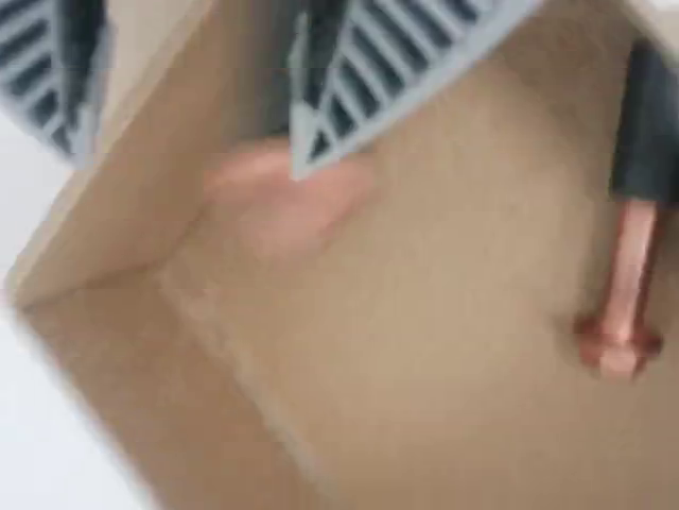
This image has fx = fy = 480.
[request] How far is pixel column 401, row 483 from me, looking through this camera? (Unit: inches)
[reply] approximately 6.3 in
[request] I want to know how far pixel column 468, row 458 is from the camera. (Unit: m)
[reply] approximately 0.149 m
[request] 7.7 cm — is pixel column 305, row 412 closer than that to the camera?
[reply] no
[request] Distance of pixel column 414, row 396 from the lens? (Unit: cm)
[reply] approximately 15.2 cm
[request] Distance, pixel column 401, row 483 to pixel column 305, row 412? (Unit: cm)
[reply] approximately 3.9 cm
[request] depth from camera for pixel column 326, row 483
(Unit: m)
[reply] approximately 0.168 m
